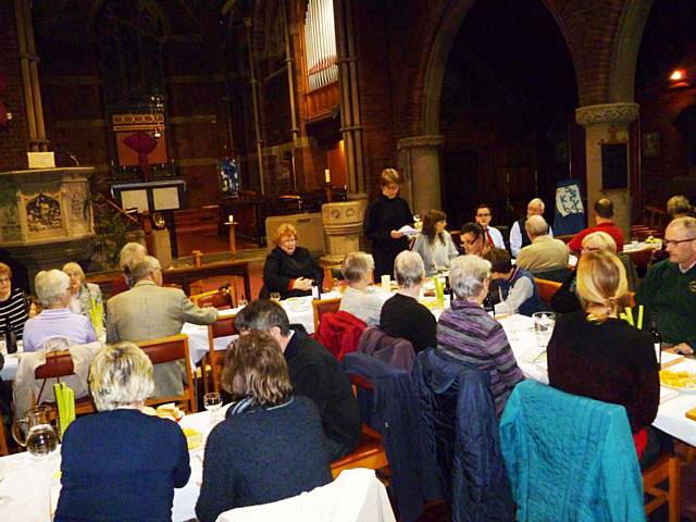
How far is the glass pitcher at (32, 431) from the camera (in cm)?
266.2
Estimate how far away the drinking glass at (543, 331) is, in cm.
367.6
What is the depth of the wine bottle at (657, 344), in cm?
313.9
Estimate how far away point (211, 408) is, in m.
2.949
